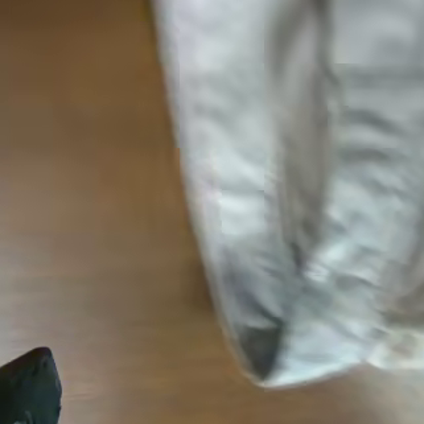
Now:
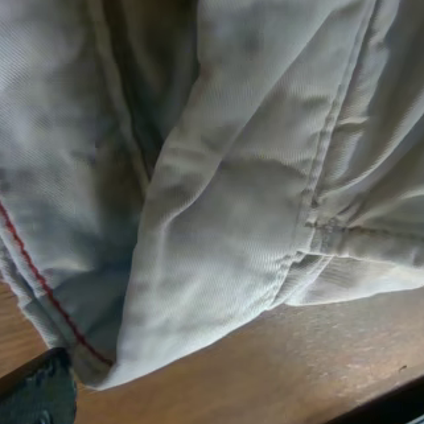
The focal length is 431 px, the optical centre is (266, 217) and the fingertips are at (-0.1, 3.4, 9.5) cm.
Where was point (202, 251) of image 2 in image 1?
[320, 319]
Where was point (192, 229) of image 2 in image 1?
[315, 306]
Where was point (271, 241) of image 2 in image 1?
[357, 318]
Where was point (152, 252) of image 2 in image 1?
[295, 316]
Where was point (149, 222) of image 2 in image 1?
[294, 301]
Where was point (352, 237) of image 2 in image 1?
[401, 319]
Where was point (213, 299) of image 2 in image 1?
[327, 344]
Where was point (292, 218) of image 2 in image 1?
[368, 307]
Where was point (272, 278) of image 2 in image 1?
[358, 339]
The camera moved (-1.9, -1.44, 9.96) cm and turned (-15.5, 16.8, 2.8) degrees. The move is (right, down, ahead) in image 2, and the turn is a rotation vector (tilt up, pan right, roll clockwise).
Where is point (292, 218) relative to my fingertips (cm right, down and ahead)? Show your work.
Match in image 1: (368, 307)
Lens distortion: small
Without the rotation = (368, 307) rotated by (15.5, -16.8, -2.8) degrees = (240, 186)
Disparity in x = 240 - 292 = -52 px
Pixels from centre = 240 - 266 = -26 px
Depth = (focal length · move right - pixels from centre · move ahead) / disparity = (431 · (-1.9) - (-26) · 9.96) / (-52) = (-818.9 - (-258.96)) / (-52) = -559.94 / (-52) = 10.8 cm
Right of the camera = (x - centre x) · depth / focal length = (292 - 266) · 10.8 / 431 = 0.7 cm
Down from the camera = (y - centre y) · depth / focal length = (218 - 217) · 10.8 / 431 = 0.0 cm
Offset = (right, down, depth) - fingertips = (0.7, 0.0, 10.8) - (-0.1, 3.4, 9.5) = (0.8, -3.4, 1.3) cm
Is that point where the fingertips would close? no
